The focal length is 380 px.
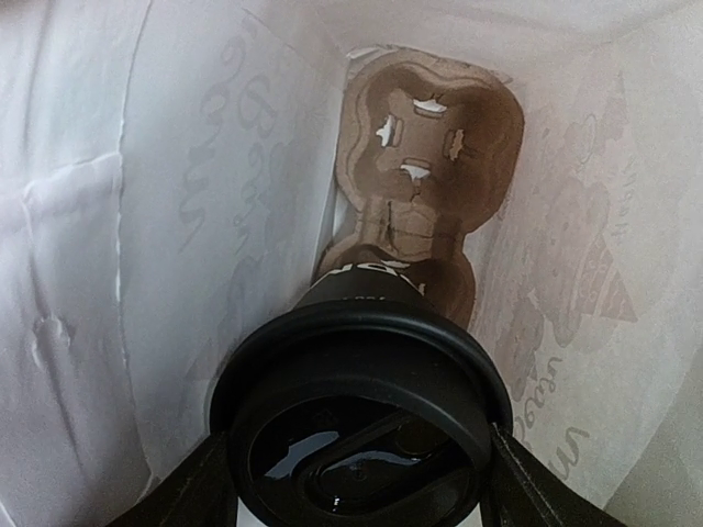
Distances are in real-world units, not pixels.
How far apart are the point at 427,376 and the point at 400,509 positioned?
42mm

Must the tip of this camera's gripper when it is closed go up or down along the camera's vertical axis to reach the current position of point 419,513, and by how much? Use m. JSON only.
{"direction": "down", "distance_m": 0.017}

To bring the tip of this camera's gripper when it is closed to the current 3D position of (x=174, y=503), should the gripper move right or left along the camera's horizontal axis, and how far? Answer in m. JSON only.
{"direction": "left", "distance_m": 0.038}

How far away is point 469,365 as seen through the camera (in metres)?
0.09

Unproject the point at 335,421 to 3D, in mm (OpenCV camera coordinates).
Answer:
(-4, 38, 84)

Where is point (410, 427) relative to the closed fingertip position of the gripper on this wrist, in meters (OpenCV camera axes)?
(0.012, -0.013, -0.012)

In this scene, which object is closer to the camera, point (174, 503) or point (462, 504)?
point (174, 503)

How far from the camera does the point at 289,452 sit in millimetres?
85

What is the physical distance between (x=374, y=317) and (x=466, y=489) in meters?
0.05

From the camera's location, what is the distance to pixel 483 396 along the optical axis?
9.2cm

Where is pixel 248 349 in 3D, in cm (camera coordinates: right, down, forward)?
(-2.6, 2.2, 8.9)

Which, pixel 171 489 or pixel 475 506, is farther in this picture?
pixel 475 506

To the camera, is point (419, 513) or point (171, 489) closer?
point (171, 489)

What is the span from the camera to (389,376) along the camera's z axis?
7.8 centimetres

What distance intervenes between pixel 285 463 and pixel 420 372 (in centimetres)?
4.2

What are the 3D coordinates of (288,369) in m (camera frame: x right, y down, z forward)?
(-0.015, 0.025, 0.083)

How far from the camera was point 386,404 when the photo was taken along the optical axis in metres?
0.08

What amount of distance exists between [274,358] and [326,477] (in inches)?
1.39

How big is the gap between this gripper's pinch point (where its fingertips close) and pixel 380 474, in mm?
9

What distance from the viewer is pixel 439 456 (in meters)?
0.08

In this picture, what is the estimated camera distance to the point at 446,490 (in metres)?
0.08

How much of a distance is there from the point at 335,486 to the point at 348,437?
1.9 cm

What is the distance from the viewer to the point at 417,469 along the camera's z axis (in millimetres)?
85

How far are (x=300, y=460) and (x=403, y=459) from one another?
0.086ft

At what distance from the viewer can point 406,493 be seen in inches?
3.30
